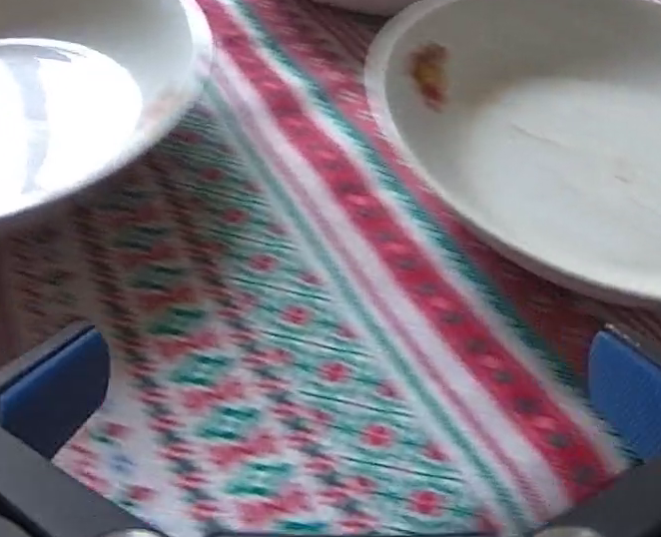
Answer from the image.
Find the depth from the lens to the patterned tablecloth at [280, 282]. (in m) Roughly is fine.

~0.22 meters.

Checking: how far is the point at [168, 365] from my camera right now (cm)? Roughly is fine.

~19 centimeters.

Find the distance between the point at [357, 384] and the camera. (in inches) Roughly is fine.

~8 inches.

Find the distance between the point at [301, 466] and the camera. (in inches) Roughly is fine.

~7 inches.

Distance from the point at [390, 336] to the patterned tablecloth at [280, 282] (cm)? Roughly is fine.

~4 centimeters.

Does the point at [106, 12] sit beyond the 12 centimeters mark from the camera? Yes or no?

Yes.

